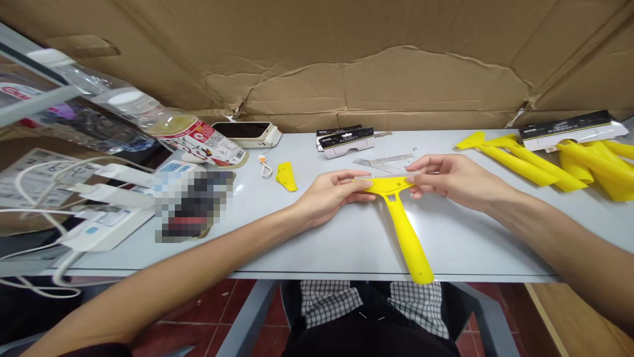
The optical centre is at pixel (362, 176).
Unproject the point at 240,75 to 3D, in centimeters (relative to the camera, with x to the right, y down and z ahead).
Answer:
(-24.3, -26.7, 31.6)

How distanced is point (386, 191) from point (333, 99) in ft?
0.973

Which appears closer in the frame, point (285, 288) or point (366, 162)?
point (366, 162)

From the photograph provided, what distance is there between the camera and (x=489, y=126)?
1.317 feet

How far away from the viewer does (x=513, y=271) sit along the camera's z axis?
21.8cm

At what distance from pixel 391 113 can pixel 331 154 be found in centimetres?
19.2

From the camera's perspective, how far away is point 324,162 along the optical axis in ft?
1.143

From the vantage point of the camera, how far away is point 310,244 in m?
0.241

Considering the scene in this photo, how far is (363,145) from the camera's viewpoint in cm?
34.2

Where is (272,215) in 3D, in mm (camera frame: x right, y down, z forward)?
(-117, 66, 205)

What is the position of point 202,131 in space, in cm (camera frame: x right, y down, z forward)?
(-27.3, -10.3, 27.1)

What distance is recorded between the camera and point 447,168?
0.735 feet

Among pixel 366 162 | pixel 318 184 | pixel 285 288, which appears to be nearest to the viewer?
pixel 318 184

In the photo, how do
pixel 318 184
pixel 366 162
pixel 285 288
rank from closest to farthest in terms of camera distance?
pixel 318 184
pixel 366 162
pixel 285 288

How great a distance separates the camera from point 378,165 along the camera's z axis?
329 millimetres

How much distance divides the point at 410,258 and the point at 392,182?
13.6 centimetres

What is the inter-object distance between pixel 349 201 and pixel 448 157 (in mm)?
174

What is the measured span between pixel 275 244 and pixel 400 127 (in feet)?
1.341

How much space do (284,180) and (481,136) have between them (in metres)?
0.444

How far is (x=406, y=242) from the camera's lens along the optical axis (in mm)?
214

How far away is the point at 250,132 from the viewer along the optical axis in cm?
43.5

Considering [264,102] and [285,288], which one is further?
[285,288]
